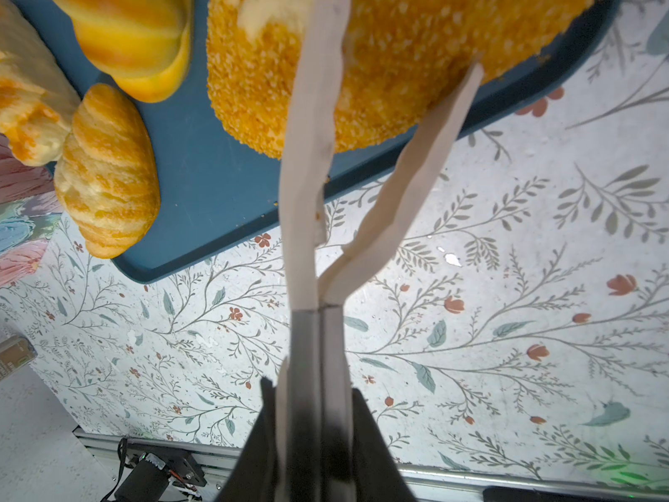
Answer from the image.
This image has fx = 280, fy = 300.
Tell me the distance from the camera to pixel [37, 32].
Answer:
~19.0cm
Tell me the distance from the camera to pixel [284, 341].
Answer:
~25.8cm
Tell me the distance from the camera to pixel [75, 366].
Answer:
~44.5cm
